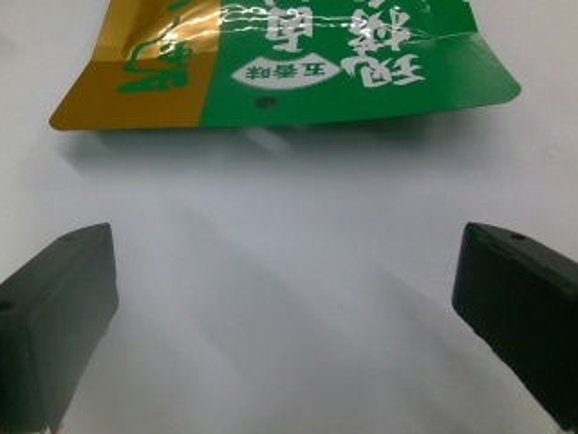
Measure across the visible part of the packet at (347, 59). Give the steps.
True size ≈ 16.5 cm
Endpoints: (88, 65), (494, 56)
Size in pixels = √((494 − 88)² + (65 − 56)²) = 406 px
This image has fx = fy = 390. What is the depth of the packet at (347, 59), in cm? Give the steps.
Distance = focal length × true size ÷ size in pixels = 390 × 16.5 ÷ 406 = 15.8 cm
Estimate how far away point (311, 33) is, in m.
0.16
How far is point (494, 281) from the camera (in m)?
0.08
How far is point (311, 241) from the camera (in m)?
0.13
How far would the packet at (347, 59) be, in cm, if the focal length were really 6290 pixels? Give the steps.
Distance = focal length × true size ÷ size in pixels = 6290 × 16.5 ÷ 406 = 255.6 cm
